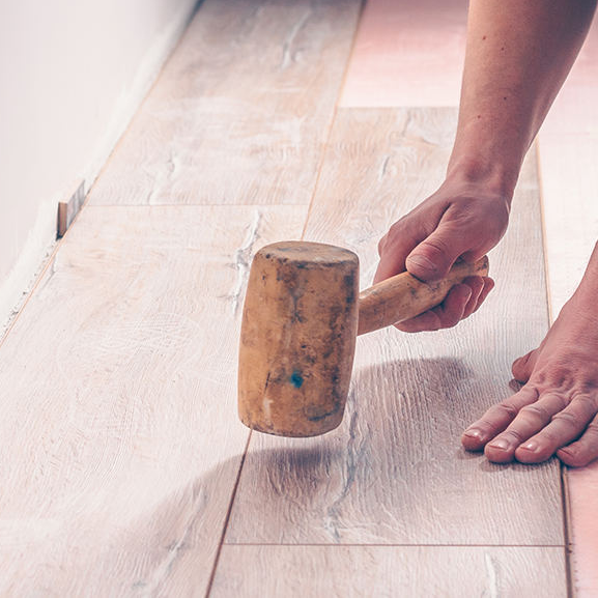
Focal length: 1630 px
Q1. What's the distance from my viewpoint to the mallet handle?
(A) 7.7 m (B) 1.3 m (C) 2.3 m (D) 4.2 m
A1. (B)

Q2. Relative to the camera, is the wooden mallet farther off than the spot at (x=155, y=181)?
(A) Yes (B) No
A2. (B)

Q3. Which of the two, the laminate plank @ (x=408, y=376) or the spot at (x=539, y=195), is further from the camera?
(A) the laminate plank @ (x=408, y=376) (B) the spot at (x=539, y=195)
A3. (B)

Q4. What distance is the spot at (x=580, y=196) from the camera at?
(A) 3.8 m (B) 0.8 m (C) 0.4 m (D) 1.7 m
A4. (D)

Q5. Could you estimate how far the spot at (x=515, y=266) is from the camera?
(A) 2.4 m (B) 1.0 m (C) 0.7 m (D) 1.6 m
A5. (D)

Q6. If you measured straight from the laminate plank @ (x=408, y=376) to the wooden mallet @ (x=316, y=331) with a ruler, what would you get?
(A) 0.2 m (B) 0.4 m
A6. (A)

